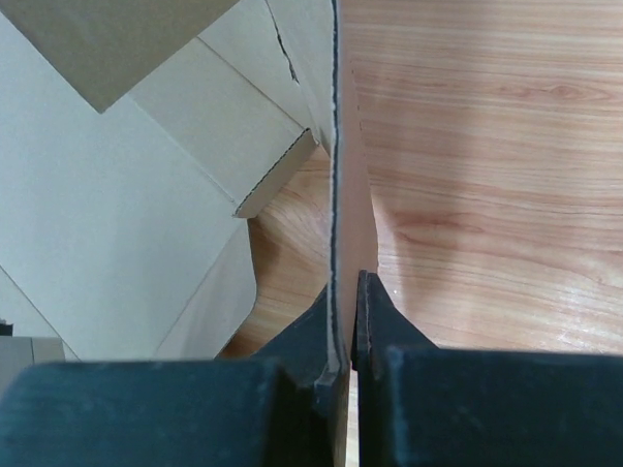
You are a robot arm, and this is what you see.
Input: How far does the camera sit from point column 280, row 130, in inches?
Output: 10.5 inches or so.
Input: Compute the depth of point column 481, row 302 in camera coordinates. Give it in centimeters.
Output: Around 23.3 centimeters.
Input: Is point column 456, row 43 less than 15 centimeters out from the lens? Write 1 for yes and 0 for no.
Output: 0
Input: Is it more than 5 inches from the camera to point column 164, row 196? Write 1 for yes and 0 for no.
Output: 1
